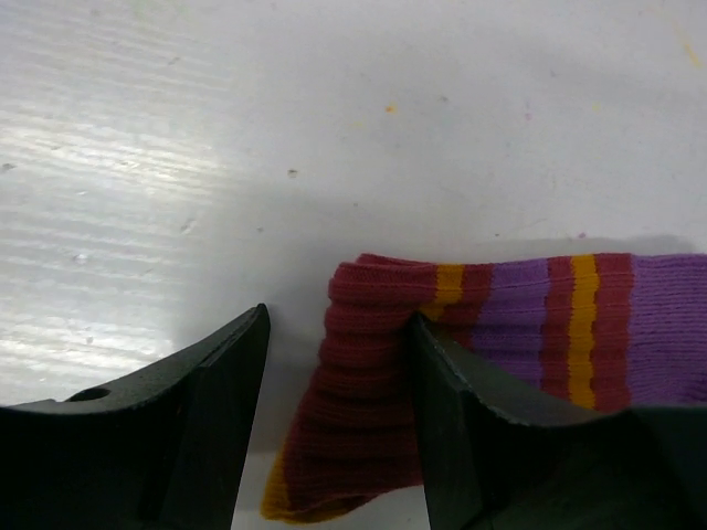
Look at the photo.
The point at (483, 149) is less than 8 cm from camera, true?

No

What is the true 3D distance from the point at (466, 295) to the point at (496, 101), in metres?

0.080

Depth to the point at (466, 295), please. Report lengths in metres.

0.147

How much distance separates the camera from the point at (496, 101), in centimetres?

16.8

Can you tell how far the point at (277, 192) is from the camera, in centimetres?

15.2

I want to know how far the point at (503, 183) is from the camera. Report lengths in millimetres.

172

